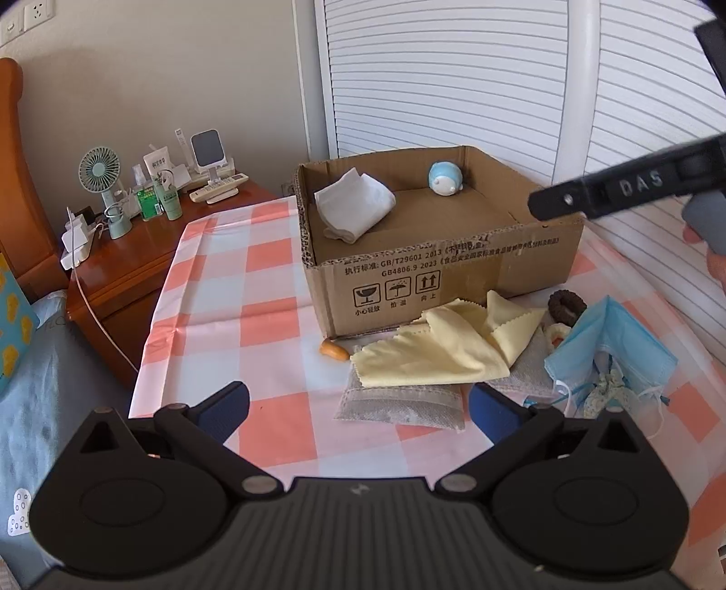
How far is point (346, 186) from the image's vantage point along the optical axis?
0.377 metres

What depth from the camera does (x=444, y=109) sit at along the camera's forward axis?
610 mm

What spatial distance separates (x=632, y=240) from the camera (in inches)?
15.09

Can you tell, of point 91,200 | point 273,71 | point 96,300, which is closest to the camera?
point 96,300

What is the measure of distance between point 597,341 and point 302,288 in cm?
27.5

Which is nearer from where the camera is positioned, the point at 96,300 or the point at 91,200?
the point at 96,300

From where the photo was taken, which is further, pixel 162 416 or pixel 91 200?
pixel 91 200

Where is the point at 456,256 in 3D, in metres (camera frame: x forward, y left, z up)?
(0.249, -0.074, 0.037)

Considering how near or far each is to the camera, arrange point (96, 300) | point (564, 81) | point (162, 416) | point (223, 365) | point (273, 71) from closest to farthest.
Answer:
point (162, 416), point (223, 365), point (564, 81), point (96, 300), point (273, 71)

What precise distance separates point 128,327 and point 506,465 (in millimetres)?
669

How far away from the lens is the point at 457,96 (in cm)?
56.8

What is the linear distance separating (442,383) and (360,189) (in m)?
0.260

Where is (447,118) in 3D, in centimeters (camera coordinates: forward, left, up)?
(61.9, -18.6, 39.3)

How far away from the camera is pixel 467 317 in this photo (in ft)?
0.885

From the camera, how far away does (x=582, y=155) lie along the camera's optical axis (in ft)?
1.287

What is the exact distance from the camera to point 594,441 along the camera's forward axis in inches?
2.52

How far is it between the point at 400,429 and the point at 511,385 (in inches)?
3.41

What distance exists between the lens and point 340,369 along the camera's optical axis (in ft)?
0.858

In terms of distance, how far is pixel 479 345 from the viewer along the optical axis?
0.229m

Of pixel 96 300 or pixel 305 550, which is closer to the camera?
pixel 305 550

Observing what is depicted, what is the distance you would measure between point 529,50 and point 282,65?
2.376ft

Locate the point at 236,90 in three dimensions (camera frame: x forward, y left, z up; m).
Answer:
(0.779, 0.351, 0.611)

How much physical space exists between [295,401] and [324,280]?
9.3 cm
